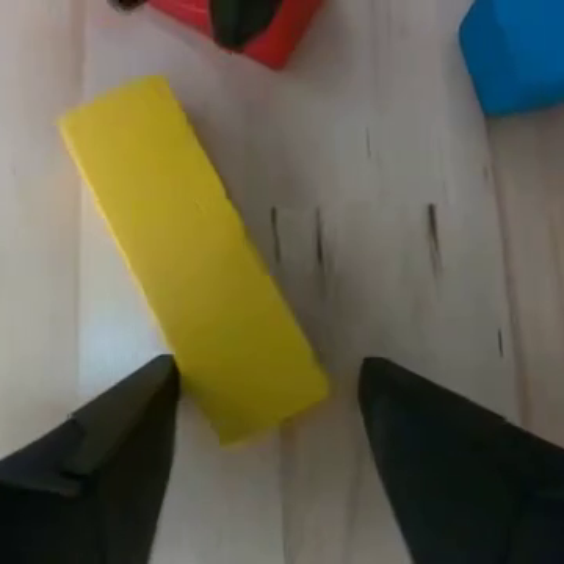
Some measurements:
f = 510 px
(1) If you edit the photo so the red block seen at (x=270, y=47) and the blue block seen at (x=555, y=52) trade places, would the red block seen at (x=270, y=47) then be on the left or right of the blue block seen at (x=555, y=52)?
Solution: right
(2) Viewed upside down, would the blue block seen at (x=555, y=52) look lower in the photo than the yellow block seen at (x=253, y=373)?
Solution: yes
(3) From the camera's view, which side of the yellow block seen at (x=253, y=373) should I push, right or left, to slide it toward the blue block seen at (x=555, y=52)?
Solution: left
